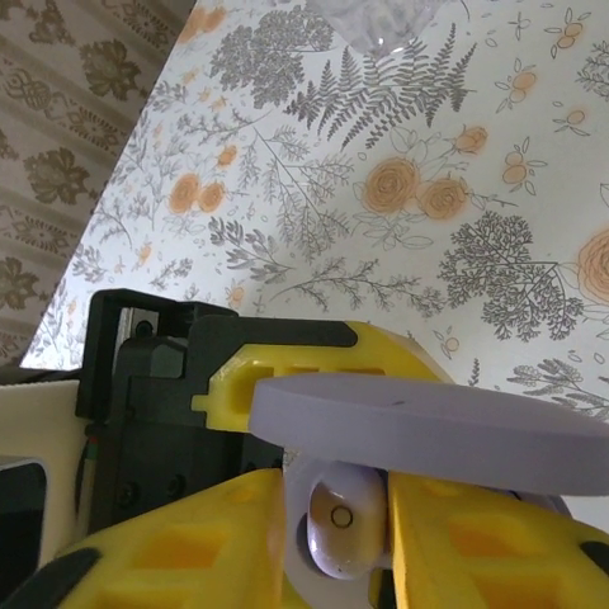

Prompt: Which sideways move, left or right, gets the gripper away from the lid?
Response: left

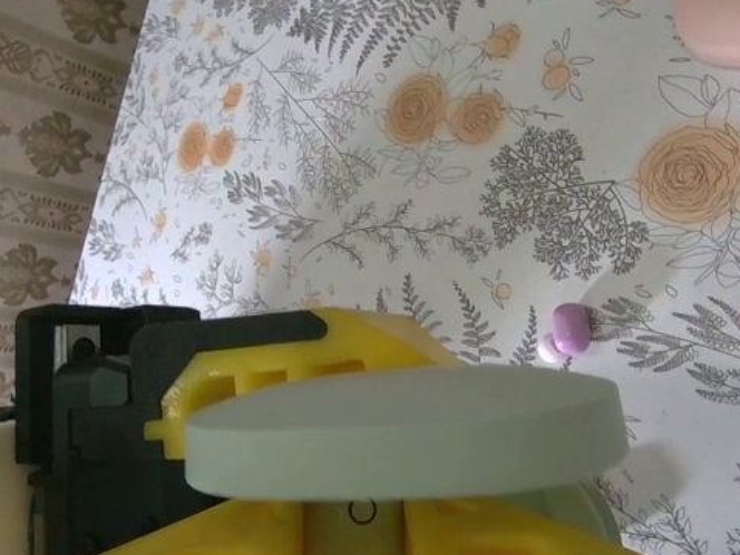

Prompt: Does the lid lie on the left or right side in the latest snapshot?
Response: right

